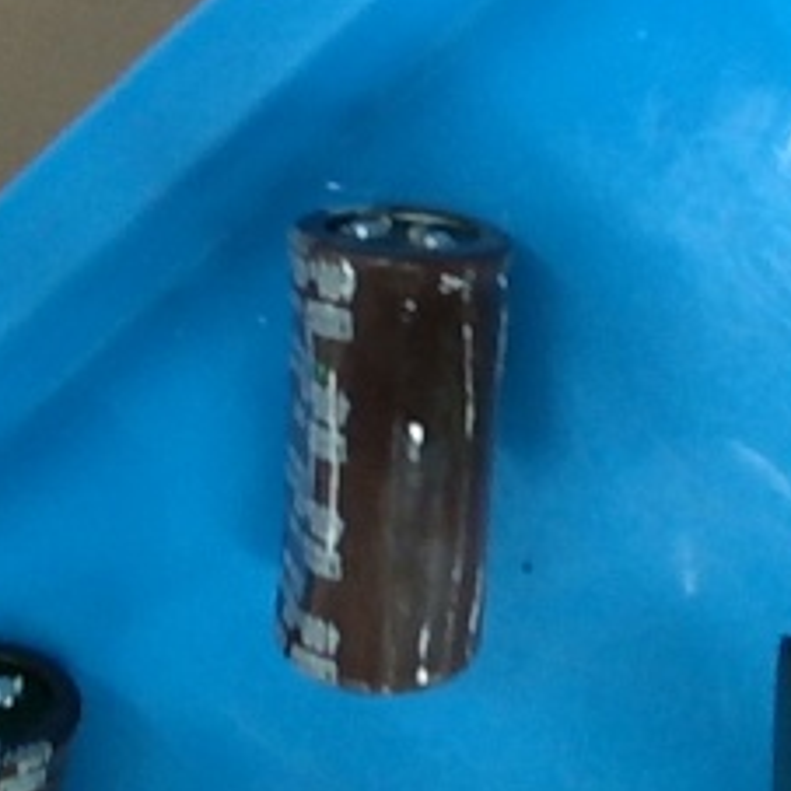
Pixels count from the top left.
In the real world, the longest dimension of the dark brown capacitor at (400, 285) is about 6.5 cm.
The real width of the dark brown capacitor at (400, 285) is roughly 2.6 cm.
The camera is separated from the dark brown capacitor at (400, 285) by 16.8 cm.
